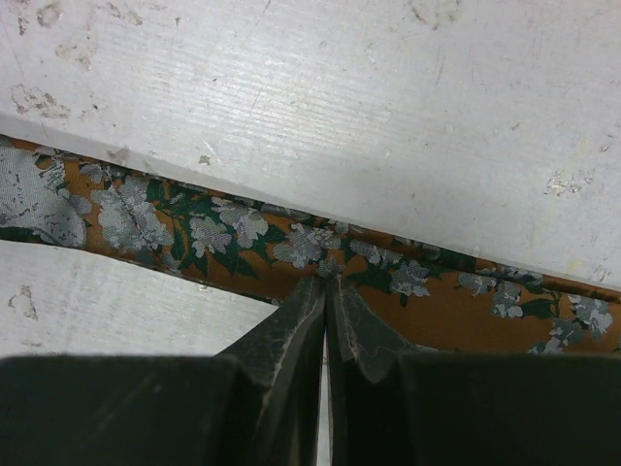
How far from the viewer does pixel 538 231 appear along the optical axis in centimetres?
16.3

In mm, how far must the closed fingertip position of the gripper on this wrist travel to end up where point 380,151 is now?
55

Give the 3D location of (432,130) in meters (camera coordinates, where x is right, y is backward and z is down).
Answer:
(0.047, -0.159, -0.039)

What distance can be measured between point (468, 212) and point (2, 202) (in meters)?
0.17

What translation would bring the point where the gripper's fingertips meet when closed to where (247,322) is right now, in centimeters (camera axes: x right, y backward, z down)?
(-3.0, -2.4, 1.9)

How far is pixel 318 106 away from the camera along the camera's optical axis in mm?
160

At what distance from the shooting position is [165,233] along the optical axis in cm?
15.3

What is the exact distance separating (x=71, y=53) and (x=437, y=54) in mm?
137

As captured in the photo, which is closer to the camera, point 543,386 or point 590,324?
point 543,386

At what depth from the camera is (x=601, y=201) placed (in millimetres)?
161

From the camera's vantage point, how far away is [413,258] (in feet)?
0.50

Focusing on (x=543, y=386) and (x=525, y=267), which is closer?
(x=543, y=386)

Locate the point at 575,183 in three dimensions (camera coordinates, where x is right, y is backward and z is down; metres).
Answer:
(0.105, -0.160, -0.019)

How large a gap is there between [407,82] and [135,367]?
14.9 centimetres

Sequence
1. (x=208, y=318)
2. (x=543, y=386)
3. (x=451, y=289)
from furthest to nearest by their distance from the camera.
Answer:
1. (x=208, y=318)
2. (x=451, y=289)
3. (x=543, y=386)

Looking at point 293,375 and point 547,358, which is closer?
point 547,358

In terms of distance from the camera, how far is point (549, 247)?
0.16m

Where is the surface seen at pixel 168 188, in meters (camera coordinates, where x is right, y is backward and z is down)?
(-0.052, -0.157, -0.016)

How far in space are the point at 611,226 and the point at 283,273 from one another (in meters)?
0.13

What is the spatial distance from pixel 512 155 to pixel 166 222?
5.22 inches

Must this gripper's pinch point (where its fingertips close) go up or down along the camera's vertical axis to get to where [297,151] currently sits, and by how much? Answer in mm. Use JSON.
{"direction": "up", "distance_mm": 49}

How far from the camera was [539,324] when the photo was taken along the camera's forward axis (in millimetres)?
152

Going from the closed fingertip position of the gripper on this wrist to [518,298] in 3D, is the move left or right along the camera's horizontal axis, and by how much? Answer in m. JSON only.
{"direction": "right", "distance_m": 0.072}

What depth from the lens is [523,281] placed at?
16.1 centimetres

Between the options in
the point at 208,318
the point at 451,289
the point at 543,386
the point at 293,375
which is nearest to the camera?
the point at 543,386

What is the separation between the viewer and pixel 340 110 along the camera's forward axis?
6.28 inches

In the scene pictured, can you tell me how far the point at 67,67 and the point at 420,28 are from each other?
0.13 meters
